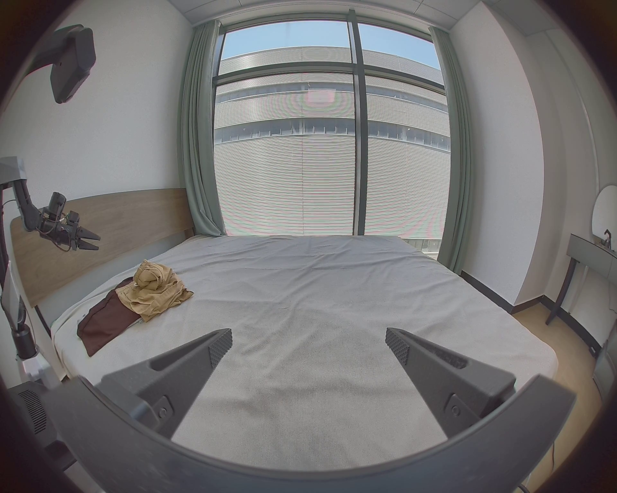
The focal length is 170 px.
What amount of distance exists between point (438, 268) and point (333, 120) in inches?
57.99

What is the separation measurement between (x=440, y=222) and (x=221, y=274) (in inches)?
76.33

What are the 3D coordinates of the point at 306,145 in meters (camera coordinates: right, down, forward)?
(-0.014, -0.911, 1.368)

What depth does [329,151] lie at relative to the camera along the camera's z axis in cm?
139.0

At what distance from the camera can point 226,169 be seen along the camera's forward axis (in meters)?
1.385

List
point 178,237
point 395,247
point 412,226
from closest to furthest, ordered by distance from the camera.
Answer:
point 395,247 < point 178,237 < point 412,226

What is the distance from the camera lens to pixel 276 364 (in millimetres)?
333

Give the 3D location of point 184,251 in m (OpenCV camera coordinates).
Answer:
(-0.900, 0.034, 1.040)

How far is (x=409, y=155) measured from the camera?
1.267 meters

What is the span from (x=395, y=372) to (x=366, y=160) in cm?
146.3

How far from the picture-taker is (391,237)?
140.0 centimetres

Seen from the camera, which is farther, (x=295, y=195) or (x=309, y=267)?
(x=295, y=195)

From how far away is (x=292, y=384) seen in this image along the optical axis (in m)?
0.286

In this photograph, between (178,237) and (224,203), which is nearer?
(178,237)

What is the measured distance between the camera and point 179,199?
1.241 m

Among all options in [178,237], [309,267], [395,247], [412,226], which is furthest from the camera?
[412,226]

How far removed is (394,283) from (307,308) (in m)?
0.403

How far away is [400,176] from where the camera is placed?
4.360 ft

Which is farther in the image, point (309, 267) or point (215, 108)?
point (215, 108)

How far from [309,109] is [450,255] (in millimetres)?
1963

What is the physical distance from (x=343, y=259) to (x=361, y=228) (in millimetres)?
651

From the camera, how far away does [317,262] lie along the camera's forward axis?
2.944ft

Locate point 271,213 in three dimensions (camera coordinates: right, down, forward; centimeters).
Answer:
(-34.4, -31.3, 153.2)
